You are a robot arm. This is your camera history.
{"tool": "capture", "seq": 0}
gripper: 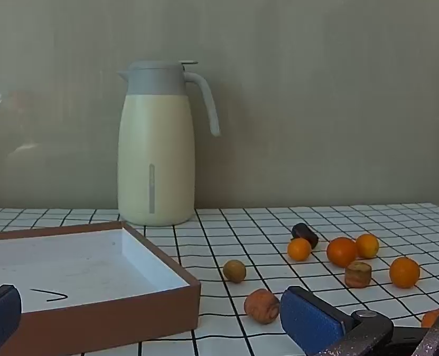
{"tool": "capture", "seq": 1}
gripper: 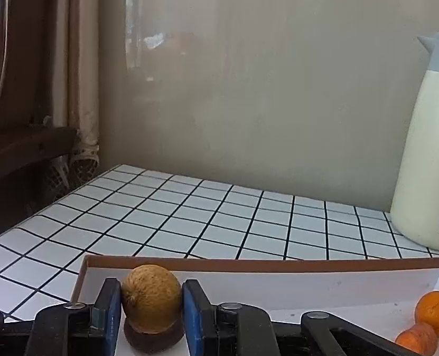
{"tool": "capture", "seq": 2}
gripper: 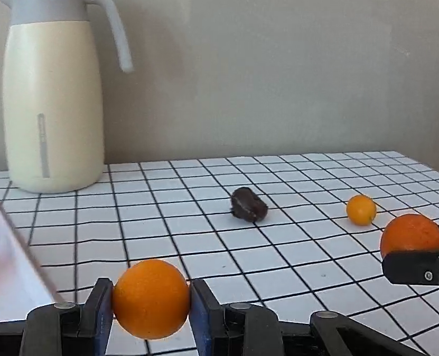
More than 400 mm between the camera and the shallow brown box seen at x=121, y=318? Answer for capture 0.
No.
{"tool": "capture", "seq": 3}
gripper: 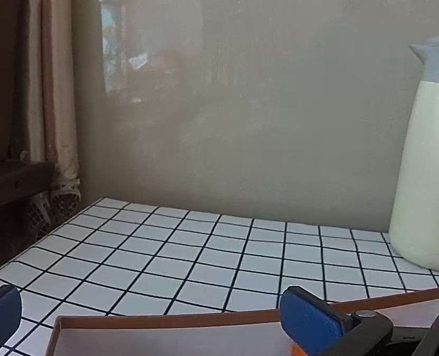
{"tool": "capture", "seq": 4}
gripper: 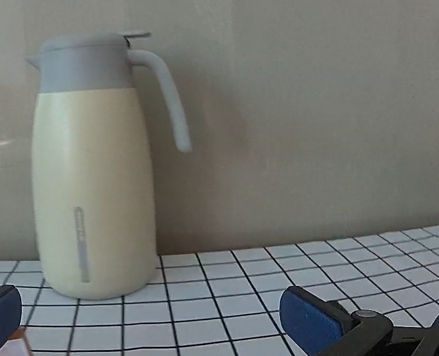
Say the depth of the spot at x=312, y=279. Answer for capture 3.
It's about 404 mm away.
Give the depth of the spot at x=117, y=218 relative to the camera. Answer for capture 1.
Roughly 447 mm from the viewpoint.
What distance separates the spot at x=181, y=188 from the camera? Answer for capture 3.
Estimated at 614 mm.
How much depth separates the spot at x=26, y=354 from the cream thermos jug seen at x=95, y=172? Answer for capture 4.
128 mm, approximately.
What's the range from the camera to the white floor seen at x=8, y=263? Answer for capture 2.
Around 302 mm.
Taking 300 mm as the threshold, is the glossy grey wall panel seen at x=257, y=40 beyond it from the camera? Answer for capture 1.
Yes.
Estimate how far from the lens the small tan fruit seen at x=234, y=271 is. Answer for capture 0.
Its depth is about 444 mm.
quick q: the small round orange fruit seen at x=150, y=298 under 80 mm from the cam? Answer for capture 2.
No.
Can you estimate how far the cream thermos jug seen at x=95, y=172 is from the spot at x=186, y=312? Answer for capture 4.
It comes to 164 mm.
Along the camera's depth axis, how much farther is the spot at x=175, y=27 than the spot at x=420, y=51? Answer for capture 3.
138 mm farther.
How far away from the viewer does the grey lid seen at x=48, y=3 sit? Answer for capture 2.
Close to 402 mm.
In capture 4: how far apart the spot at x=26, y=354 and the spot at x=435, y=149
I get 648 mm.
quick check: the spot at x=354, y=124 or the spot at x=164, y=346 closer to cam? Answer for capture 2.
The spot at x=164, y=346 is nearer.
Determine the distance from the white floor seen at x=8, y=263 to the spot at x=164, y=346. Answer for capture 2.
Somewhere around 163 mm.
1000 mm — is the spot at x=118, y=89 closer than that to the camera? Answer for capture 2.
Yes.
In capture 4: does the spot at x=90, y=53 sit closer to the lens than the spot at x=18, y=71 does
Yes.
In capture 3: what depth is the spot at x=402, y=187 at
Depth: 456 mm.
